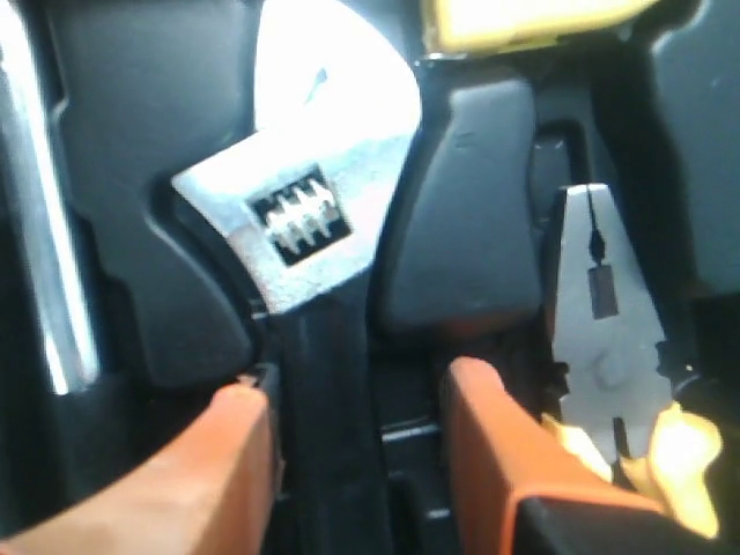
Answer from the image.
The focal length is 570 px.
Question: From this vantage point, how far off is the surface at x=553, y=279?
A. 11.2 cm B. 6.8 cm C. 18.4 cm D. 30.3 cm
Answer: A

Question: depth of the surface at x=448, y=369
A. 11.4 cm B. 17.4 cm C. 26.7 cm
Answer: A

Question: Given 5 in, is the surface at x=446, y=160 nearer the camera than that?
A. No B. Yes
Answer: B

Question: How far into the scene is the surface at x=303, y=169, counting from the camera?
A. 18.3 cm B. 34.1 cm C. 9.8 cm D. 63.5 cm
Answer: C

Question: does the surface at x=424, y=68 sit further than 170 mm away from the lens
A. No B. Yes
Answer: A

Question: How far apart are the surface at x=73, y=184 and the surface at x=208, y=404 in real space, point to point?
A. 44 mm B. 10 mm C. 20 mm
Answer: A

